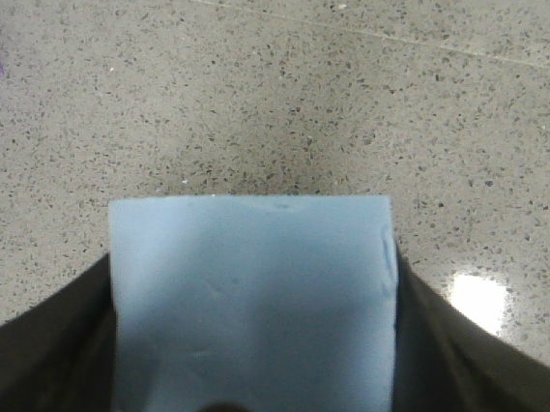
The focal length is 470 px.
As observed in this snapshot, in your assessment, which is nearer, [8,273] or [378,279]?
[378,279]

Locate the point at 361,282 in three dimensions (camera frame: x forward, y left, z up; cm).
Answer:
(9.6, -1.7, -1.5)

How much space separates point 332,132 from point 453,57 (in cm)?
7.0

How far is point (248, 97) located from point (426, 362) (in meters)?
0.187

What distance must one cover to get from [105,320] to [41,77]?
0.231 metres

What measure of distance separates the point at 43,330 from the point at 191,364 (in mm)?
29

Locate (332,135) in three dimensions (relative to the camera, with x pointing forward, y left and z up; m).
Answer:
(0.236, -0.029, 0.035)

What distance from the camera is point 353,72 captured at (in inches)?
9.47

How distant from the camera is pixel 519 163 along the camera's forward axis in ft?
0.716

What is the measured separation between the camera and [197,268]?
0.093 metres

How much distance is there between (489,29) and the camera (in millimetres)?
233

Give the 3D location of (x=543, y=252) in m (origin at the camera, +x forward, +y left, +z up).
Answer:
(0.209, -0.115, -0.020)

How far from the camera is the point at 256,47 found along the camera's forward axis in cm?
25.3

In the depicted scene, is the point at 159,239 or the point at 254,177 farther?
the point at 254,177

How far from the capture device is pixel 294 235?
0.095 metres

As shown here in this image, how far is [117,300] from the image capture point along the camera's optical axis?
95mm

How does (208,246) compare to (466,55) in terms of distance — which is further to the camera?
(466,55)

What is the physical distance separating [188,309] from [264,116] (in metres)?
0.165

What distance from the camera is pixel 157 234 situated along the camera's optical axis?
94mm

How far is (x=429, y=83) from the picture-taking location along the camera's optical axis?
9.15 inches

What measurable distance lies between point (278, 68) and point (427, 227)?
11.1 cm
